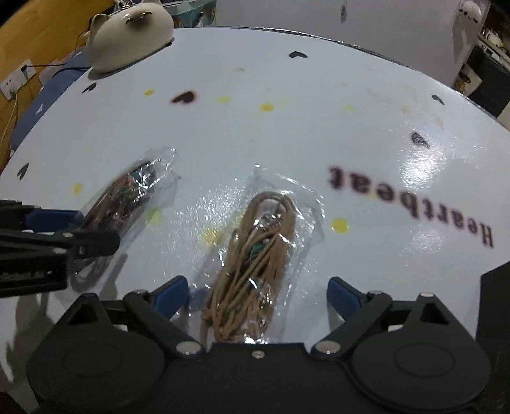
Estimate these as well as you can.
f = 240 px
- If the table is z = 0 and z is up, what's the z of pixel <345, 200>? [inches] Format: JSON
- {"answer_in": 0.0}
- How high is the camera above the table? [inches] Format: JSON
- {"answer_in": 6.4}
